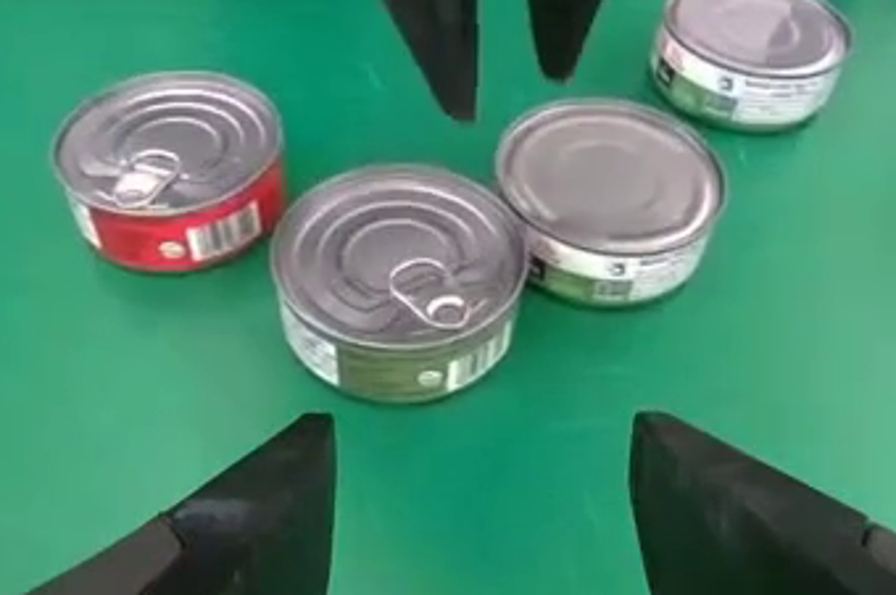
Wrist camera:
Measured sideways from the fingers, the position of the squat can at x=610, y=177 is 6.0 centimeters right.
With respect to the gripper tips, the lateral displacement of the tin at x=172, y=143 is 10.2 centimeters left.
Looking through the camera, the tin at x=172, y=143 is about 31.9 centimeters away.
